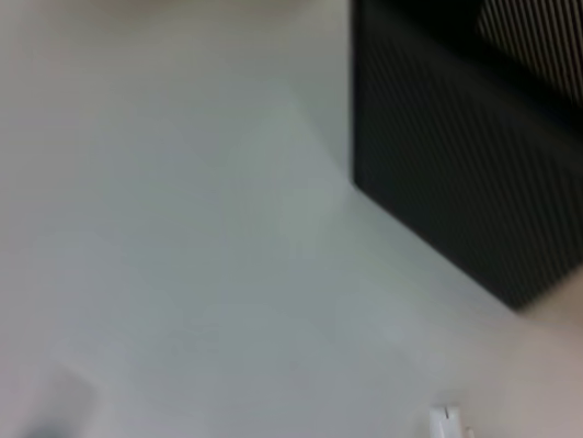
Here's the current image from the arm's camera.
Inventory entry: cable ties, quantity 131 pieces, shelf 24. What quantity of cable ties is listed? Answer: The listed quantity is 131 pieces.
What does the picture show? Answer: A blurry close view of a pale, smooth surface with a dark, ribbed, box-like object at the upper right and a small white item at the bottom edge.
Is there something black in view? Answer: Yes, there is.
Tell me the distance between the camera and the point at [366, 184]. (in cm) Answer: About 22.7 centimetres
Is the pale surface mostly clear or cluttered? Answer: The pale surface is mostly clear.
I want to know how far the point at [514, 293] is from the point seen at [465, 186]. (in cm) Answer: About 5.4 centimetres
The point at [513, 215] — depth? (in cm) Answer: About 16.4 centimetres
